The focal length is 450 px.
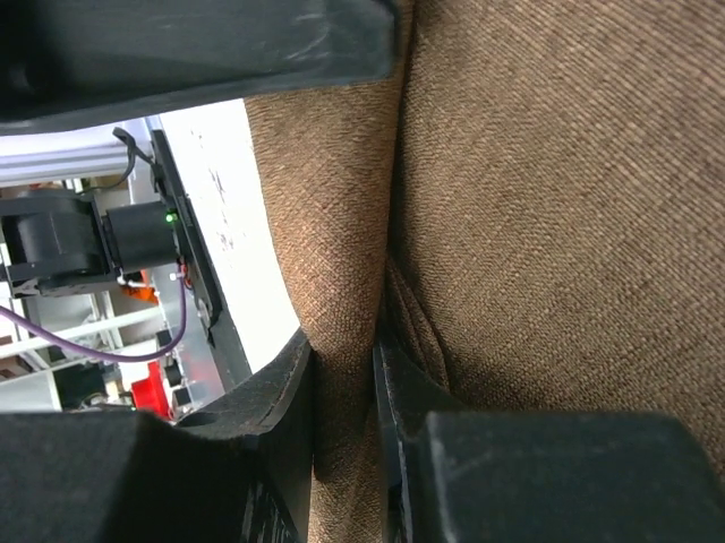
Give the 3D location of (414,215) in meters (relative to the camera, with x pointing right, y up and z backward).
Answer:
(0.013, 0.016, -0.119)

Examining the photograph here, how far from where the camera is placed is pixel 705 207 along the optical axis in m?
0.064

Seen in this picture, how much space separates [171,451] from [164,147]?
449 mm

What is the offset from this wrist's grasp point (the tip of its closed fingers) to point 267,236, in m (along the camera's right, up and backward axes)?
(-0.047, 0.040, -0.092)

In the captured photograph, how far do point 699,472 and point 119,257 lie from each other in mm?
440

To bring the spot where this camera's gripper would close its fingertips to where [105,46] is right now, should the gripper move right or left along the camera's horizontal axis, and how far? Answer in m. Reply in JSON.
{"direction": "left", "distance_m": 0.044}

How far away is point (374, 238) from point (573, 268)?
4.8 cm

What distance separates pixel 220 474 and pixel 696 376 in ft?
0.237

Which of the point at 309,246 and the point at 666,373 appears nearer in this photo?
the point at 666,373

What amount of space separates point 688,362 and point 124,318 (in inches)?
82.68

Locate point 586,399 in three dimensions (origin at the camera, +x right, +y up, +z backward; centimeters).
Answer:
(4.4, -2.5, -8.9)

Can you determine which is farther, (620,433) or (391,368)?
(391,368)

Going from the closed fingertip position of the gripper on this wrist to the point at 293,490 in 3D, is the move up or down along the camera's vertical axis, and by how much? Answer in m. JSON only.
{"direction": "down", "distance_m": 0.028}

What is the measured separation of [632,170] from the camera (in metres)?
0.071

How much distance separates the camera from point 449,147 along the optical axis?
10.5 cm

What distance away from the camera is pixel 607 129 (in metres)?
0.073

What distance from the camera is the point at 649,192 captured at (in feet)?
0.229

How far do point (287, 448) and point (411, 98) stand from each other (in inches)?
3.37

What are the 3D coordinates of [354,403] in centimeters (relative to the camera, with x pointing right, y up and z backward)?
(-0.3, -3.5, -12.2)

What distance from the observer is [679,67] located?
6.2 cm

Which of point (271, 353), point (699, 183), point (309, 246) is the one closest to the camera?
point (699, 183)

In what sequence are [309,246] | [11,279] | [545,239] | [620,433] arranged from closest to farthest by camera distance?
[620,433]
[545,239]
[309,246]
[11,279]

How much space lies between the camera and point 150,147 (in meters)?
0.468

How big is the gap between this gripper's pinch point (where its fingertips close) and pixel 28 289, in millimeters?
338

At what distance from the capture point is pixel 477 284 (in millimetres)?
106

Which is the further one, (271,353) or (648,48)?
(271,353)

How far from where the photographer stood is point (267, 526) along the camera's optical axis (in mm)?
75
